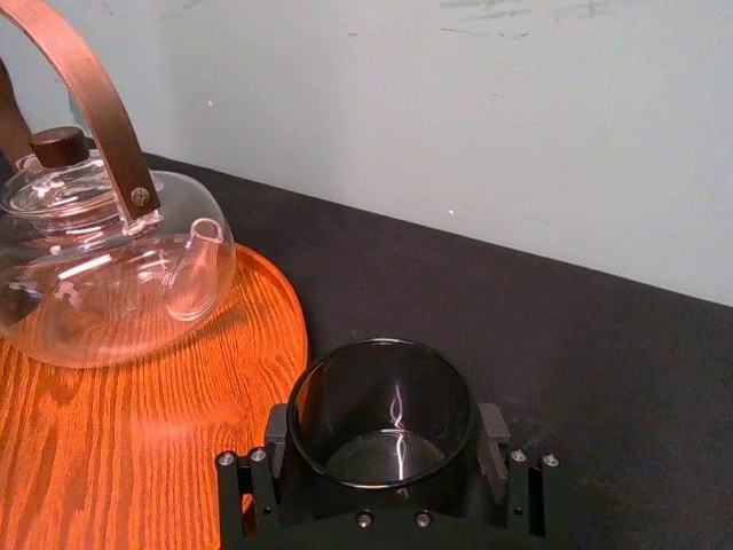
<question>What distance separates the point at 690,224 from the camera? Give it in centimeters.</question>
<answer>About 27 cm.</answer>
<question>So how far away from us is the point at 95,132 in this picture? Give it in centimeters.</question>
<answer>About 21 cm.</answer>
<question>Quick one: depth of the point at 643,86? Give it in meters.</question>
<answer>About 0.25 m.</answer>
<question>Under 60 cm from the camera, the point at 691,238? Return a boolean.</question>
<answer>True</answer>
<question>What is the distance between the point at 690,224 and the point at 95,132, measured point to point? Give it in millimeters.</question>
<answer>About 332 mm.</answer>
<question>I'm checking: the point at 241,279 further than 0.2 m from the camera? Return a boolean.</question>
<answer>True</answer>
